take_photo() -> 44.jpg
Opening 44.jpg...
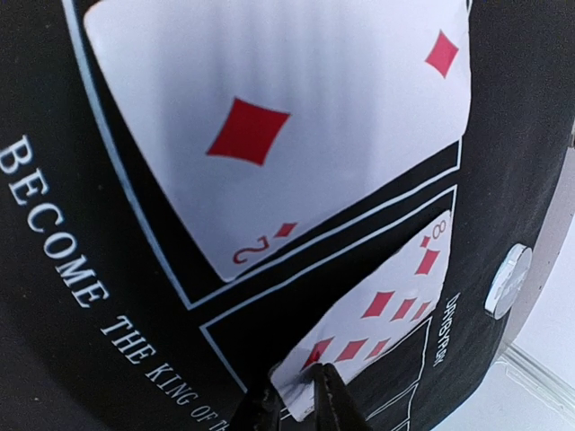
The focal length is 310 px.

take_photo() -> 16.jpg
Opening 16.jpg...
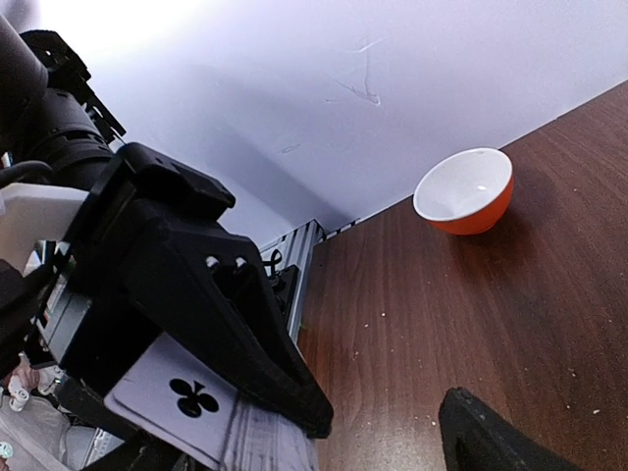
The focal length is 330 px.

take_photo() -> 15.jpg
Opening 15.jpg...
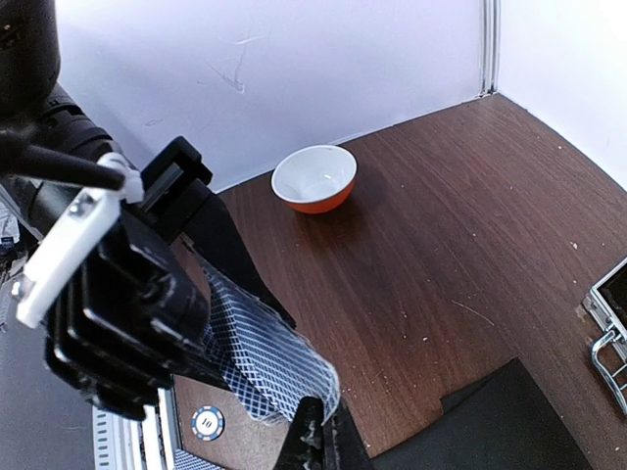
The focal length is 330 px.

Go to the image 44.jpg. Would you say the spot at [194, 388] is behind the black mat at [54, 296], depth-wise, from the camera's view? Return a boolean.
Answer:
True
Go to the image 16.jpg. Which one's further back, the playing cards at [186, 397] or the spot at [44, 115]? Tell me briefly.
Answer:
Looks like the spot at [44, 115].
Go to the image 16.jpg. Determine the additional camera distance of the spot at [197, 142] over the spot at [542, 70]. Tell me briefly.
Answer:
I'd say 155 mm.
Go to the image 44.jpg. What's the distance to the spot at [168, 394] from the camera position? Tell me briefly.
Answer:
I'd estimate 72 mm.
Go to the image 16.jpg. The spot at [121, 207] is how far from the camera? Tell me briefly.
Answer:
That's 87 mm.
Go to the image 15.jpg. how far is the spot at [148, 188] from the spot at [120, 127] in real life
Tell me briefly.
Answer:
It's about 482 mm.
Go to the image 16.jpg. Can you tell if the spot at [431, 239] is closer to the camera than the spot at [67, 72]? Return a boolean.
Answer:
False
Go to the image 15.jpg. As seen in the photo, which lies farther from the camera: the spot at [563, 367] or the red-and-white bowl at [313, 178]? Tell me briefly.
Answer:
The red-and-white bowl at [313, 178] is further.
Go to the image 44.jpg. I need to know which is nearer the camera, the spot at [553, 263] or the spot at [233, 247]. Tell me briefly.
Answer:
The spot at [233, 247] is closer.
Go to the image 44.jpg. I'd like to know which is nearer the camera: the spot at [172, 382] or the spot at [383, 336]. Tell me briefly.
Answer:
That's the spot at [172, 382].
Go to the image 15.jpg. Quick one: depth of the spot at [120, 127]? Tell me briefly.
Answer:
481 mm from the camera.
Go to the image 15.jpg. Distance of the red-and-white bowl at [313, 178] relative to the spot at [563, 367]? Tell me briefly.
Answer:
Around 408 mm, point to point.
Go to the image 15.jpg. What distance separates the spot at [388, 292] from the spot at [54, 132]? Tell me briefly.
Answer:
roughly 343 mm
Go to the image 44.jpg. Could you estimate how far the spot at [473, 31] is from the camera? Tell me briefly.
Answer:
The depth is 70 mm.
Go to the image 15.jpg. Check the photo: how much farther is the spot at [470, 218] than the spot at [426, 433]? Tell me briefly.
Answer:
Around 152 mm deeper.
